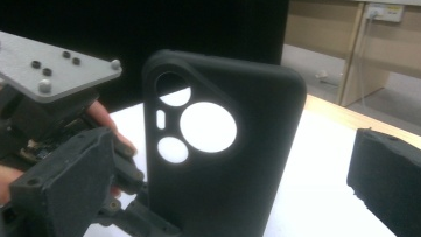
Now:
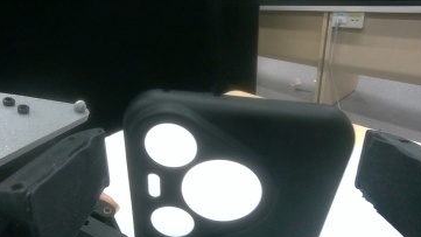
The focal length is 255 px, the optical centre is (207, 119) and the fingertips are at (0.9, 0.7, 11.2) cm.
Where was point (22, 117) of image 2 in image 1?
[76, 66]
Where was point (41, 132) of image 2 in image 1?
[88, 79]
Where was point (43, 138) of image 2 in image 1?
[90, 83]
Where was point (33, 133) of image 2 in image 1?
[83, 78]
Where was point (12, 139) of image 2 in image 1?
[70, 80]
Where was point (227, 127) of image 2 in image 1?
[213, 79]
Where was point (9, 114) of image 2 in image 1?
[67, 63]
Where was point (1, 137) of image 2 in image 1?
[63, 77]
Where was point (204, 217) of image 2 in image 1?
[196, 148]
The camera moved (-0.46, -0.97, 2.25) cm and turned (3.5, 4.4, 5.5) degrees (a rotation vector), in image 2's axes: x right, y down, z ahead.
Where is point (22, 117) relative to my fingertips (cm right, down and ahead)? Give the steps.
Match in image 1: (76, 66)
Lens distortion: small
With the camera's turn undone = (76, 66) rotated by (-3.5, -4.4, -5.5) degrees = (48, 94)
Shift in x = 48 - 22 = 26 px
Pixels from centre = 48 - 207 = -159 px
Depth = (focal length * move right - pixels from centre * move ahead) / shift = (255 * (-0.46) - (-159) * 2.25) / 26 = (-117.3 - (-357.75)) / 26 = 240.45 / 26 = 9.2 cm
Right of the camera = (x - centre x) * depth / focal length = (22 - 207) * 9.2 / 255 = -6.7 cm
Down from the camera = (y - centre y) * depth / focal length = (117 - 119) * 9.2 / 255 = -0.1 cm
Offset = (right, down, depth) - fingertips = (-6.7, -0.1, 9.2) - (0.9, 0.7, 11.2) = (-7.6, -0.8, -2.0) cm
Between the fingers? no
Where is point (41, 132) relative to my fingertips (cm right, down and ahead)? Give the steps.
Match in image 1: (88, 79)
Lens distortion: small
With the camera's turn undone = (88, 79) rotated by (-3.5, -4.4, -5.5) degrees = (61, 106)
Shift in y = 106 - 132 = -26 px
Pixels from centre = 106 - 119 = -13 px
Depth = (focal length * move down - pixels from centre * move ahead) / shift = (255 * (-0.97) - (-13) * 2.25) / (-26) = (-247.35 - (-29.25)) / (-26) = -218.1 / (-26) = 8.4 cm
Right of the camera = (x - centre x) * depth / focal length = (41 - 207) * 8.4 / 255 = -5.5 cm
Down from the camera = (y - centre y) * depth / focal length = (132 - 119) * 8.4 / 255 = 0.4 cm
Offset = (right, down, depth) - fingertips = (-5.5, 0.4, 8.4) - (0.9, 0.7, 11.2) = (-6.4, -0.3, -2.8) cm
Between the fingers? no
